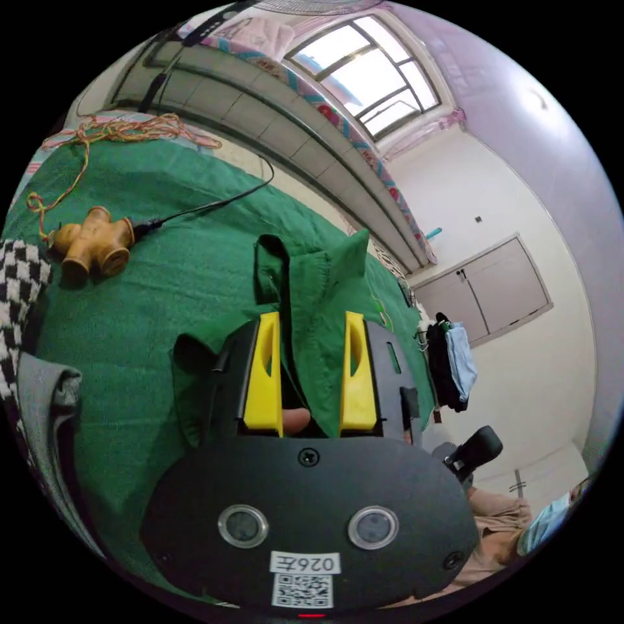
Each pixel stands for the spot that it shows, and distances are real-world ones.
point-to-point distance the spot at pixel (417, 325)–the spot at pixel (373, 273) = 57.7 centimeters
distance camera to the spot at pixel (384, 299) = 72.9 centimeters
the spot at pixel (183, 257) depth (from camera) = 21.0 centimeters
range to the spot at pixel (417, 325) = 106.5 centimeters
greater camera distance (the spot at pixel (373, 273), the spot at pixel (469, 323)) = The spot at pixel (469, 323)
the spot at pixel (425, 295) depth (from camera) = 256.5 centimeters
